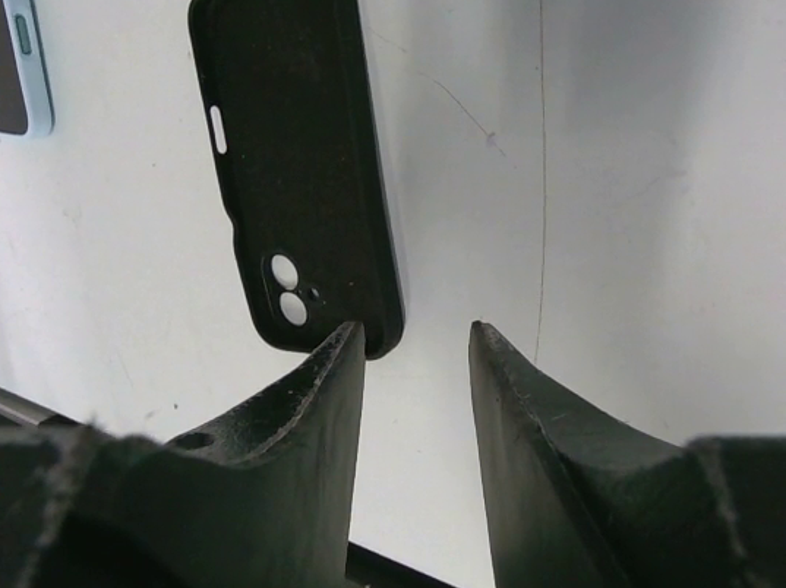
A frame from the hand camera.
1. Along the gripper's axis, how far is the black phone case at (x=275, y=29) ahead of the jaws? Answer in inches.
It's 4.9 inches.
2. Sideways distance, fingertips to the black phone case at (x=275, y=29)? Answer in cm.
Looks like 5.1 centimeters to the left.
